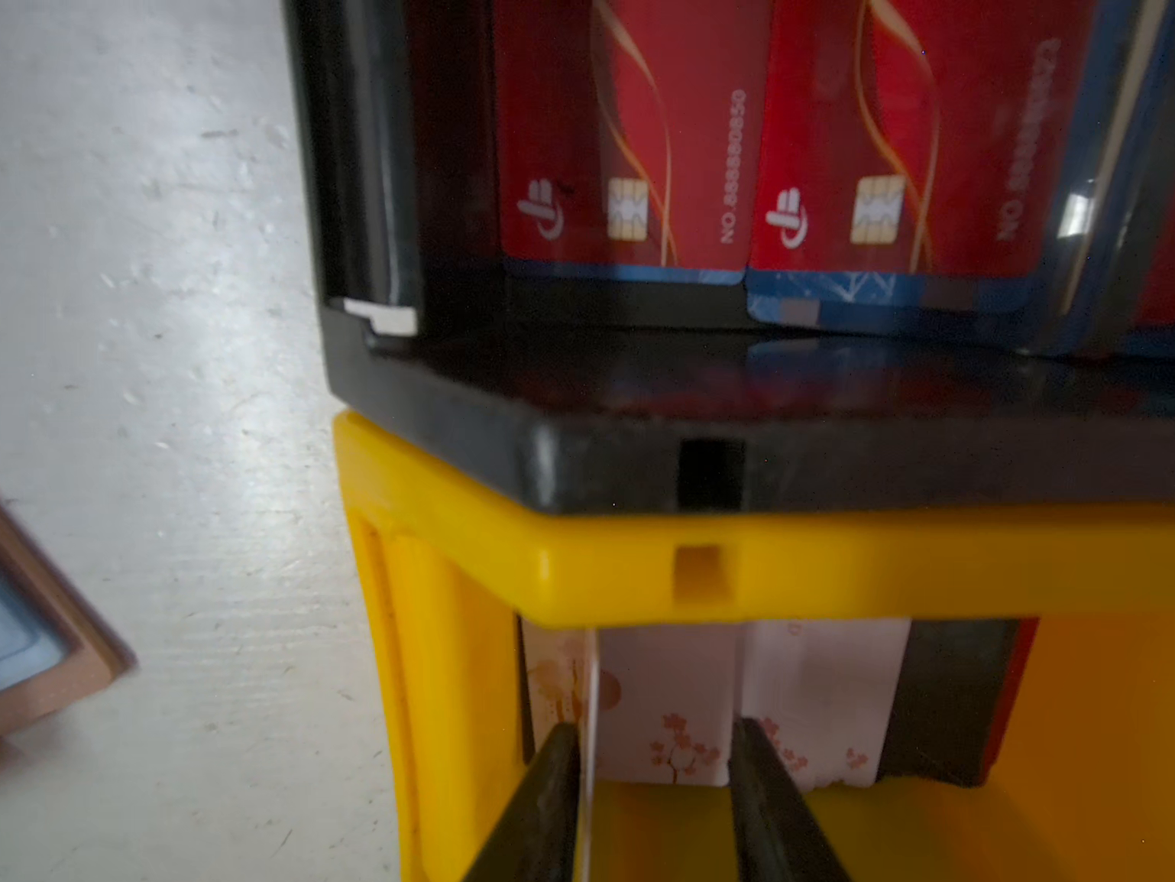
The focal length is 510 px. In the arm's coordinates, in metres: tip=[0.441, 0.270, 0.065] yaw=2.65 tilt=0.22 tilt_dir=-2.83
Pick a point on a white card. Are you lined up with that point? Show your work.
White card: at (820, 670)
Going straight down, the gripper lands at: (642, 629)
Gap right in the picture ≈ 0.047 m
Gap up in the picture ≈ -0.014 m
Picture right, in the arm's axes = (cos(yaw), sin(yaw)) = (cos(2.65), sin(2.65)) = (-0.882, 0.472)
Picture up, in the arm's axes = (-sin(yaw), cos(yaw)) = (-0.472, -0.882)
Move = gap right * picture right + gap up * picture up = 0.047 * (-0.882, 0.472) + (-0.014) * (-0.472, -0.882) = (-0.035, 0.035) m
Target = tip + move = (0.441, 0.270) + (-0.035, 0.035) = (0.406, 0.305) m
Distance to move = sqrt((-0.035)^2 + 0.035^2) = 0.049 m
Lined up (within 0.02 m)? 0.049 >= 0.02, so no
